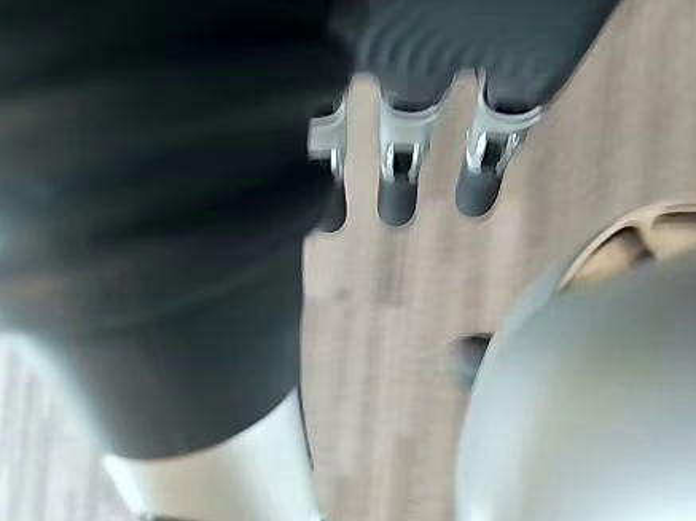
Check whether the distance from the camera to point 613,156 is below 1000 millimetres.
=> Yep.
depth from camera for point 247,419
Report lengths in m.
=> 0.071 metres.
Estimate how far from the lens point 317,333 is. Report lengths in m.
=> 0.717 metres.
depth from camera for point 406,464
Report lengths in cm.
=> 62.6 centimetres.
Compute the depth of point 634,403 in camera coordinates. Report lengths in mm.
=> 145 millimetres.
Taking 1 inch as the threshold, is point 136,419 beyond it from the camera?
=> Yep.
